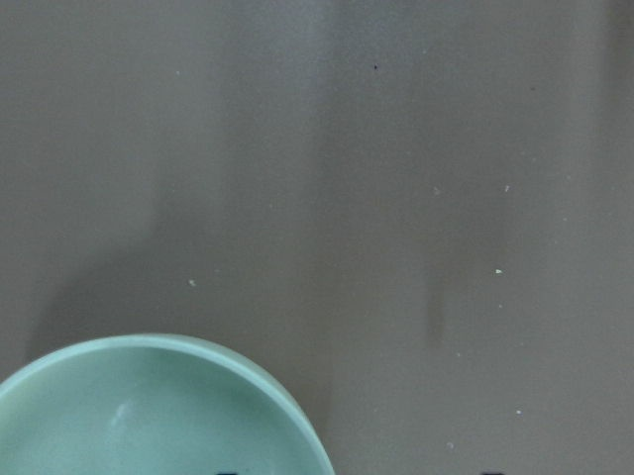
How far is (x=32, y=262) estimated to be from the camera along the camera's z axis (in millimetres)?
202

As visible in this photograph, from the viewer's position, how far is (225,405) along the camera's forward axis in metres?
0.200

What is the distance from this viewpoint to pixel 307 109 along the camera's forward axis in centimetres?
20.1

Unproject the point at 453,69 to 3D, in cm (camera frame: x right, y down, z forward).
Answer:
(5.9, -7.3, 20.1)

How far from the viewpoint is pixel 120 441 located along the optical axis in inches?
7.84

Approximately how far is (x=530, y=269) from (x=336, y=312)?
0.291ft

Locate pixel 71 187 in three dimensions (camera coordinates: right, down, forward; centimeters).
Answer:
(-10.8, -2.1, 20.1)

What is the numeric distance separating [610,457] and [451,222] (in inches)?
5.16

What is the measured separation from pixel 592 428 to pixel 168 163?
0.225 metres

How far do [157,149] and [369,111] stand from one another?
0.311 feet

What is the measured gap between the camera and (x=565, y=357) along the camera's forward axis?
0.206m

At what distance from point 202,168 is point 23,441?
0.130 metres

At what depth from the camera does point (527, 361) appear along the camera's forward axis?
0.206 m

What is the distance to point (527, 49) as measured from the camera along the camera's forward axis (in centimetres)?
20.1

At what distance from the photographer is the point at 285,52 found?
20.0 centimetres

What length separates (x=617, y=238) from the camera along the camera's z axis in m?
0.204

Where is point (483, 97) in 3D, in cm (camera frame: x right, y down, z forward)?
(7.3, -6.1, 20.1)

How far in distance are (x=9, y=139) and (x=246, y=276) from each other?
0.120m
